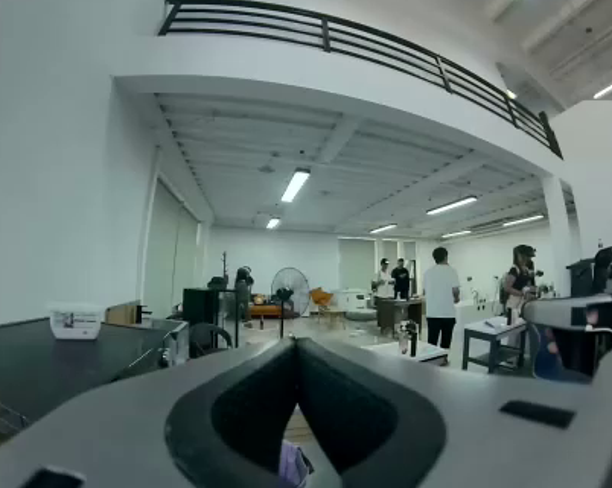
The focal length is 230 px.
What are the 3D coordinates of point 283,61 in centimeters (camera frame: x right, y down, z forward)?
(-14.9, -137.6, 142.8)

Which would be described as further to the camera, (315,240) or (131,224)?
(315,240)

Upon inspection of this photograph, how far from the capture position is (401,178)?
352.6 cm

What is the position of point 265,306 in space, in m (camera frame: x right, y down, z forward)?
(-0.933, 1.476, 5.285)

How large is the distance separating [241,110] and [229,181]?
1.839 meters

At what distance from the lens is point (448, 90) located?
211.6cm

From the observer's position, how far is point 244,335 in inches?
144.45

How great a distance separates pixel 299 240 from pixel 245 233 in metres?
1.347

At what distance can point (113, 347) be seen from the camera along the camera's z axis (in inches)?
18.58

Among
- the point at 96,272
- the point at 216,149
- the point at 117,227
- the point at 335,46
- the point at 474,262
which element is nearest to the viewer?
the point at 96,272

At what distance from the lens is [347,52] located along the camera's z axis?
1772 millimetres

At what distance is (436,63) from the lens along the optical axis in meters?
2.142

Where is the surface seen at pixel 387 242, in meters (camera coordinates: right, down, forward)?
(2.055, -0.023, 5.683)

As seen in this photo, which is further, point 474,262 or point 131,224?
point 474,262

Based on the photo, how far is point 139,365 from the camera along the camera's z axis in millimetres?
439

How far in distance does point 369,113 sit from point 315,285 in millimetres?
4527

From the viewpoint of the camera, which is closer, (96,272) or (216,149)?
(96,272)

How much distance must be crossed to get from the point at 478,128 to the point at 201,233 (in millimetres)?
5468

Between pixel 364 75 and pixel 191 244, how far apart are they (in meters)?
4.499

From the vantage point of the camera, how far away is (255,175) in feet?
11.439

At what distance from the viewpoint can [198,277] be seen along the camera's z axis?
5.042m

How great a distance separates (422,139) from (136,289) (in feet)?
11.720

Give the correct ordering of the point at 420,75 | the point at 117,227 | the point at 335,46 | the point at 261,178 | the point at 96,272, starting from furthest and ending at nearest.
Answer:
the point at 261,178
the point at 420,75
the point at 335,46
the point at 117,227
the point at 96,272
